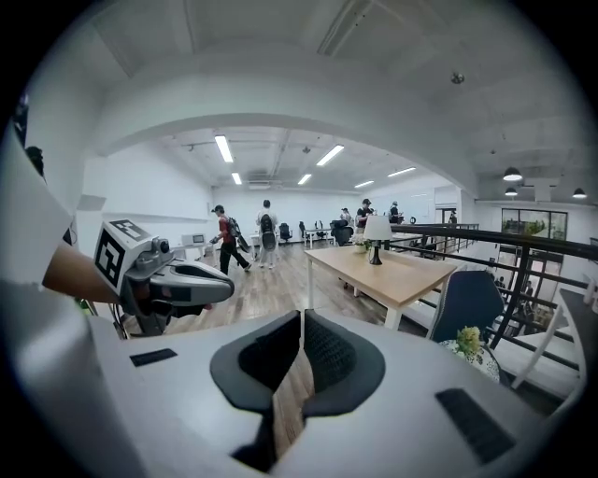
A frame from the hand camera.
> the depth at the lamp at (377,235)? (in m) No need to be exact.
I'd estimate 0.93 m.
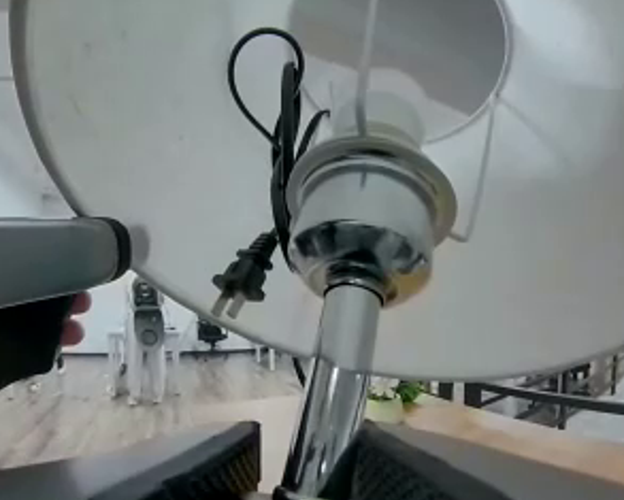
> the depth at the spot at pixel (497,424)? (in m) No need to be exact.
I'd estimate 0.78 m.
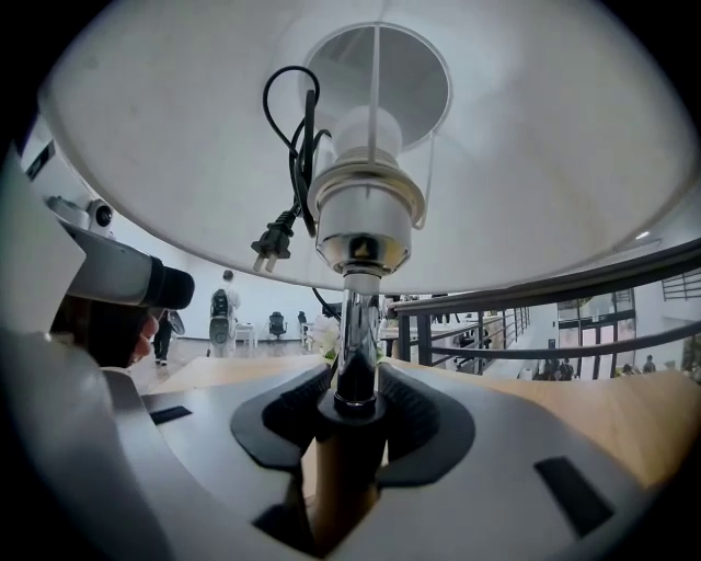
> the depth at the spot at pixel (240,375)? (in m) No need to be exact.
I'd estimate 0.44 m.
